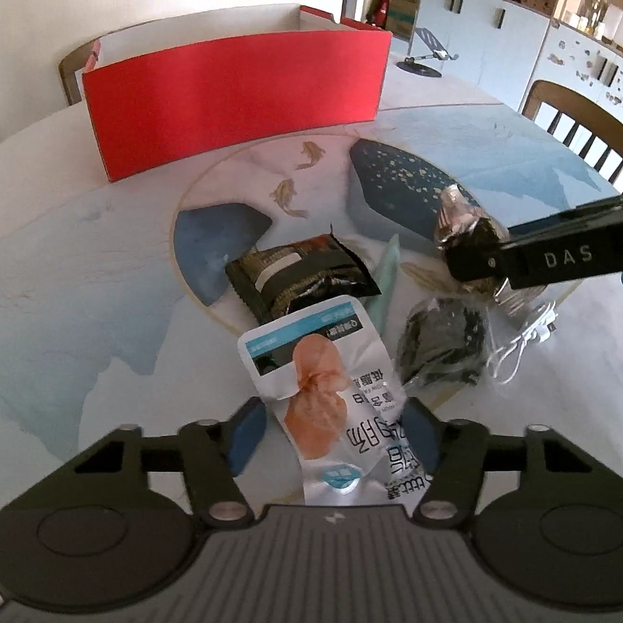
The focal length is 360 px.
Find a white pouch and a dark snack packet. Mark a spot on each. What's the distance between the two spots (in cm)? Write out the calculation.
White pouch: at (319, 366), depth: about 15.5 cm
Dark snack packet: at (277, 282), depth: about 17.4 cm
Gap in the image plane: about 4.4 cm
Depth gap = 17.4 - 15.5 = 1.9 cm
Total distance = sqrt(gap in the image plane^2 + depth gap^2) = sqrt(4.4^2 + 1.9^2) = 4.8 cm
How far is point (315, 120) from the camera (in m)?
0.313
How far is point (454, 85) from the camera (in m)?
0.483
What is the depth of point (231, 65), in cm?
22.3
